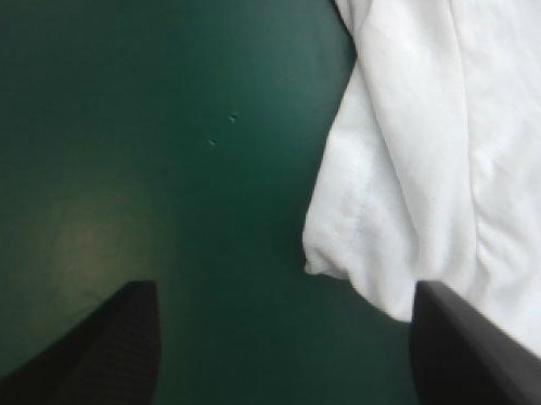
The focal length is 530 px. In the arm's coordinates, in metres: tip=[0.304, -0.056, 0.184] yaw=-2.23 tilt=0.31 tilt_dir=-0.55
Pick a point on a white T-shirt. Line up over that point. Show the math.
White T-shirt: at (477, 172)
Spot straight below the gripper: (296, 239)
Error right in the picture ≈ 0.069 m
Error up in the picture ≈ 0.027 m
Picture right, in the arm's axes = (cos(yaw), sin(yaw)) = (cos(-2.23), sin(-2.23)) = (-0.612, -0.790)
Picture up, in the arm's axes = (-sin(yaw), cos(yaw)) = (0.790, -0.612)
Move = error right · picture right + error up · picture up = 0.069 · (-0.612, -0.790) + 0.027 · (0.790, -0.612) = (-0.021, -0.071) m
Target = tip + move = (0.304, -0.056) + (-0.021, -0.071) = (0.283, -0.127) m
Length of the move = √((-0.021)² + (-0.071)²) = 0.074 m
Lined up before moving (within 0.02 m)? 0.074 ≥ 0.02, so no
